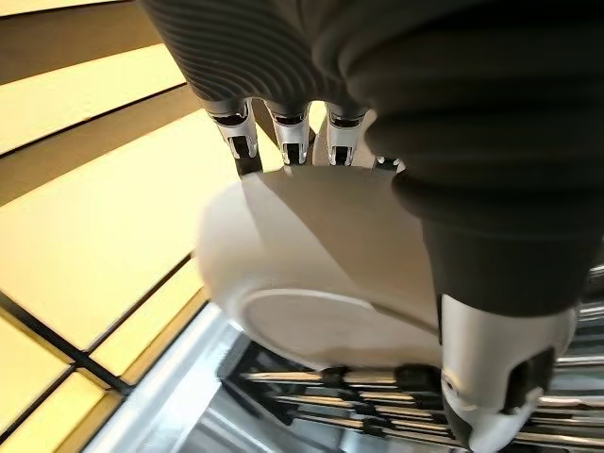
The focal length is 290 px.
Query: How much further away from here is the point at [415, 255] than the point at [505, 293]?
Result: 31 millimeters
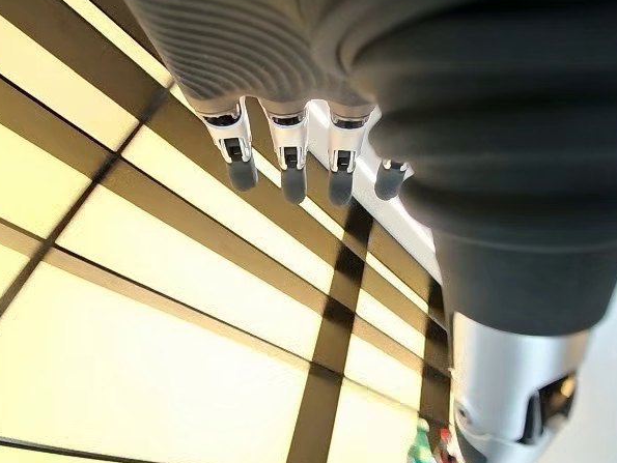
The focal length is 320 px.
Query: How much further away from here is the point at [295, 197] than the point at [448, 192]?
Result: 110 millimeters
